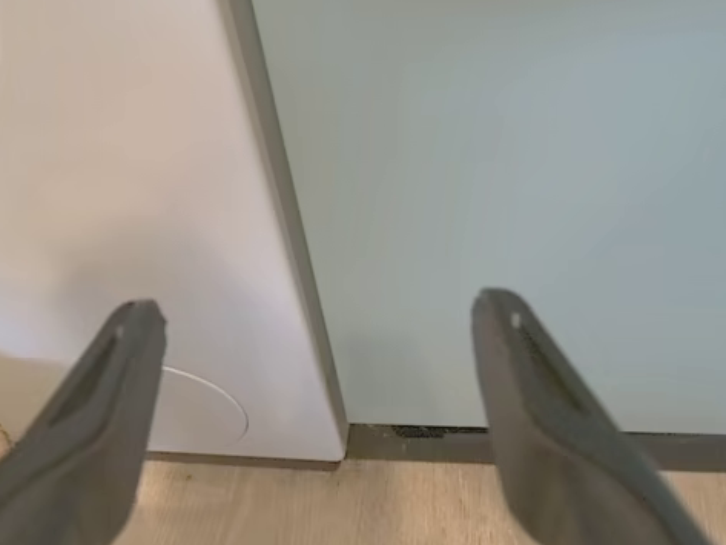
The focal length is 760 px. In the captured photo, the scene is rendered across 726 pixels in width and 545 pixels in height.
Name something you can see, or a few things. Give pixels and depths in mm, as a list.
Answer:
- pale green cabinet (722, 56): 255 mm
- white washing machine (77, 56): 278 mm

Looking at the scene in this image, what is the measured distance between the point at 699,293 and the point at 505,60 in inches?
6.14

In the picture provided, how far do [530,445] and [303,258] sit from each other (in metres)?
0.284

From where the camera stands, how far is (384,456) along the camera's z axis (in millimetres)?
543

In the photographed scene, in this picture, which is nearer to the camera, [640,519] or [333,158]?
[640,519]

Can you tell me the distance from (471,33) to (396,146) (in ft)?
0.189

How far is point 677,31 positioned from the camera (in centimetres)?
25.0

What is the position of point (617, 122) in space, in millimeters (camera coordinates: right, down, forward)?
(95, -56, 281)

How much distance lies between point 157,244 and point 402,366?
0.148 m

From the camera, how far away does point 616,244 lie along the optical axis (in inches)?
12.95

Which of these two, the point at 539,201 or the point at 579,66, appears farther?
the point at 539,201

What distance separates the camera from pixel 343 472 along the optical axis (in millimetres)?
538

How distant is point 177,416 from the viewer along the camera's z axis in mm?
485

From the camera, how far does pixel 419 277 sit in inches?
14.05

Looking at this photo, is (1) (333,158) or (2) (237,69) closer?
(2) (237,69)

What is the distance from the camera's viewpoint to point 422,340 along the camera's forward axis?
1.296 feet

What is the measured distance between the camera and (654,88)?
26.8 cm

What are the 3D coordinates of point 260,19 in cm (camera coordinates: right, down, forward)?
(-3.6, -8.9, 25.9)
